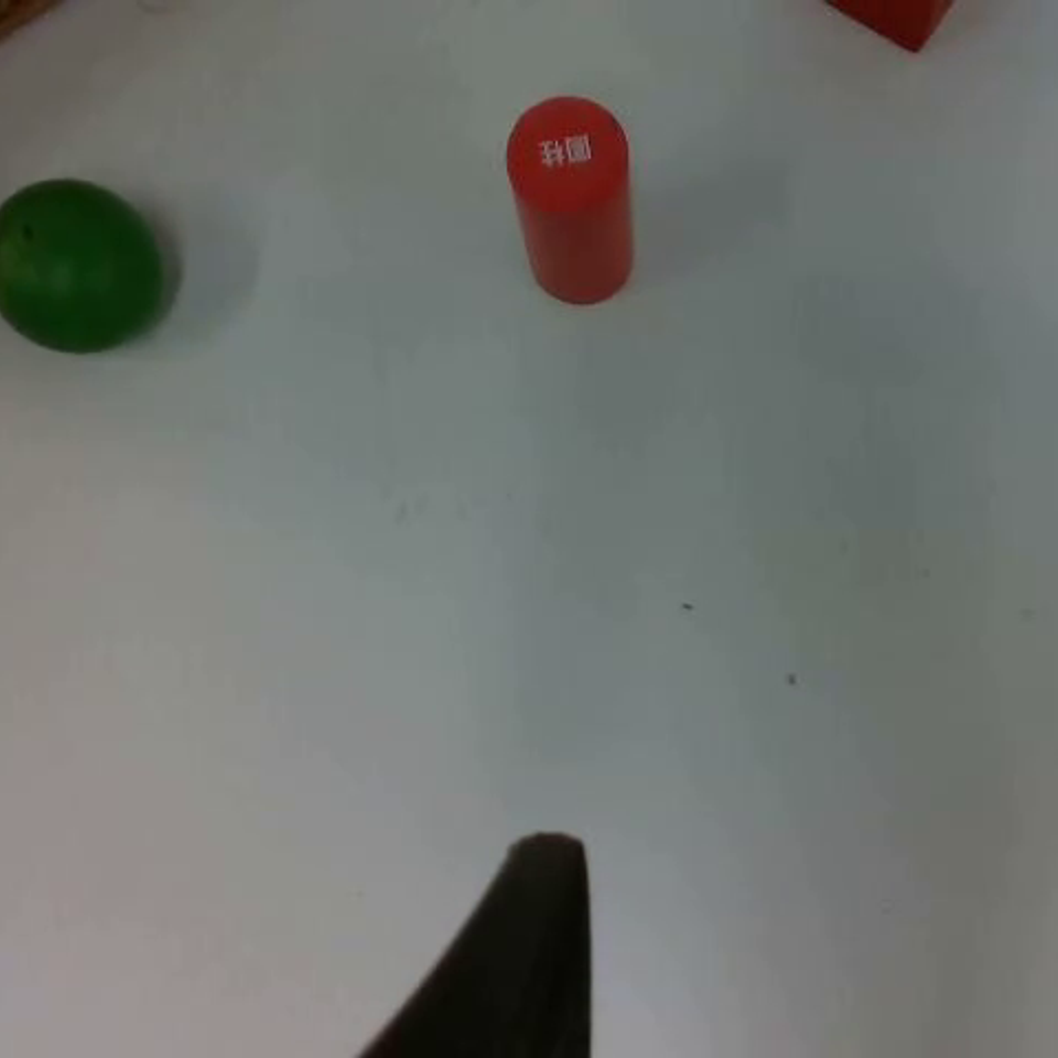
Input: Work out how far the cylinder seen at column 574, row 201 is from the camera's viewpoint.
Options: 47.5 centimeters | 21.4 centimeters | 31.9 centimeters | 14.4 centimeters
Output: 31.9 centimeters
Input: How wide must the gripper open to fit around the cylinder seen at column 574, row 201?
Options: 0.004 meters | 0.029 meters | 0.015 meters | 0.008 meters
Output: 0.029 meters
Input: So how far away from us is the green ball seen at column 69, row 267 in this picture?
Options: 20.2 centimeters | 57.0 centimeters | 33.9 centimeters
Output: 33.9 centimeters
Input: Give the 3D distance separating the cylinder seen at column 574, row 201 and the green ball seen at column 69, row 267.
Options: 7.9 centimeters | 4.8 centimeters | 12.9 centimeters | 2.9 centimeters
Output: 12.9 centimeters
